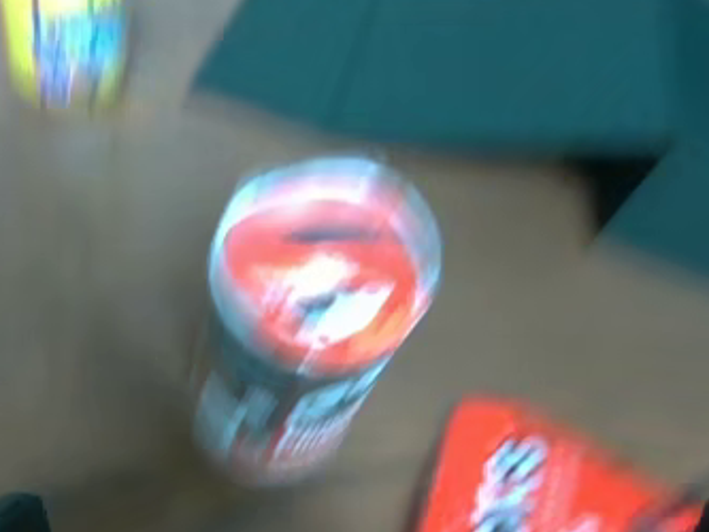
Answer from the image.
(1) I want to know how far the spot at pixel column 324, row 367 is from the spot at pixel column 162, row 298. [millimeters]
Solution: 131 millimeters.
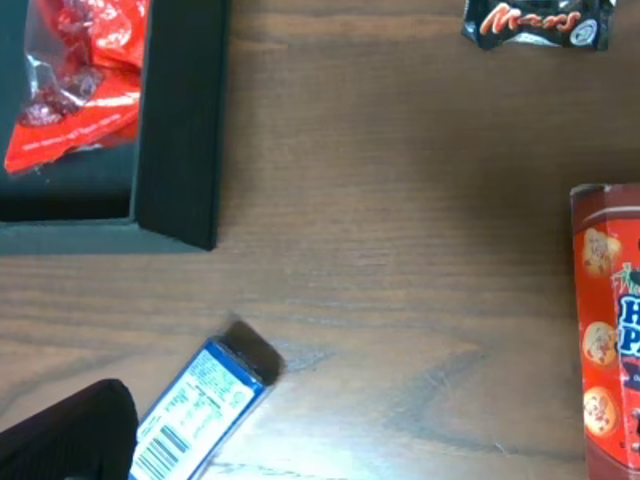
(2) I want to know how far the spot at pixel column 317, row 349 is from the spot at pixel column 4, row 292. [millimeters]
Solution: 187 millimeters.
